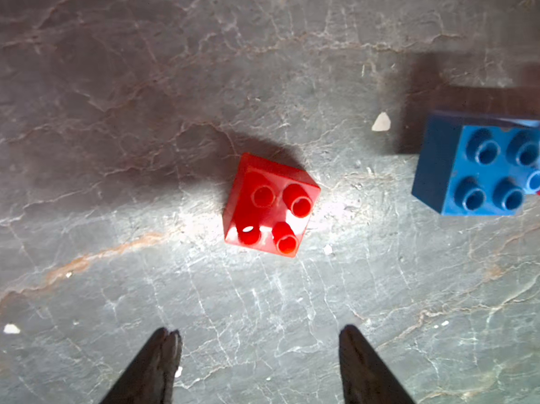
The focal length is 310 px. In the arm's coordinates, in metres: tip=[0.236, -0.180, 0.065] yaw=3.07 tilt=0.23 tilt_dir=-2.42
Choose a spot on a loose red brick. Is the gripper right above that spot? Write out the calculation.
Loose red brick: at (268, 207)
Where the gripper would land: (237, 245)
Offset right in the picture ≈ 0.011 m
Offset up in the picture ≈ 0.027 m
Picture right, in the arm's axes = (cos(yaw), sin(yaw)) = (cos(3.07), sin(3.07)) = (-0.997, 0.072)
Picture up, in the arm's axes = (-sin(yaw), cos(yaw)) = (-0.072, -0.997)
Move = offset right × picture right + offset up × picture up = 0.011 × (-0.997, 0.072) + 0.027 × (-0.072, -0.997) = (-0.013, -0.026) m
New position = tip + move = (0.236, -0.180) + (-0.013, -0.026) = (0.223, -0.206) m
Length of the move = √((-0.013)² + (-0.026)²) = 0.029 m
Lined up (within 0.02 m)? 0.029 ≥ 0.02, so no
